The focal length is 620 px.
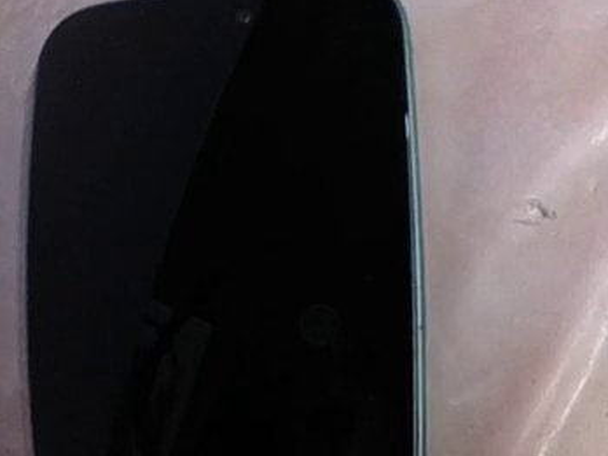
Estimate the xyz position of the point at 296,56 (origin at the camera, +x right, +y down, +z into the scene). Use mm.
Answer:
(-1, -30, 105)

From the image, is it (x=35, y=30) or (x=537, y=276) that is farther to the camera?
(x=35, y=30)

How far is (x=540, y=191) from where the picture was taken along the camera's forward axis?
102mm

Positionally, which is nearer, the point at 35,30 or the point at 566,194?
the point at 566,194

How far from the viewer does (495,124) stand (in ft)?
0.345

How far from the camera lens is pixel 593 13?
105mm

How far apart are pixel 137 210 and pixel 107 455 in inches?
1.79

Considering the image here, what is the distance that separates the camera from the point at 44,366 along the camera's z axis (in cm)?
11.0

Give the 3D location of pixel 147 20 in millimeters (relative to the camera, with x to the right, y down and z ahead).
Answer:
(-30, -40, 112)

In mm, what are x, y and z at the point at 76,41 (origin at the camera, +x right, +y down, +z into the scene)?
(-46, -38, 115)

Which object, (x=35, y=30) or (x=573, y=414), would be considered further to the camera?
(x=35, y=30)

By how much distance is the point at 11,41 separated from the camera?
124 millimetres

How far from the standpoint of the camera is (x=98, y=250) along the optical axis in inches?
4.31

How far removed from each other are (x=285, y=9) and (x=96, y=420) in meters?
0.082

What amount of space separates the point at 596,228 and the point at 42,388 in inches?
4.21

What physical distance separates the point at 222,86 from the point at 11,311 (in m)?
0.062

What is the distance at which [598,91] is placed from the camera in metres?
0.103

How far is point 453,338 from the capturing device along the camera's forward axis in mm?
102

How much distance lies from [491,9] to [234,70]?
49 millimetres

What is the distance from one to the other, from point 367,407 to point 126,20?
0.276 ft

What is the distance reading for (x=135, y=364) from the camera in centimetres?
10.6
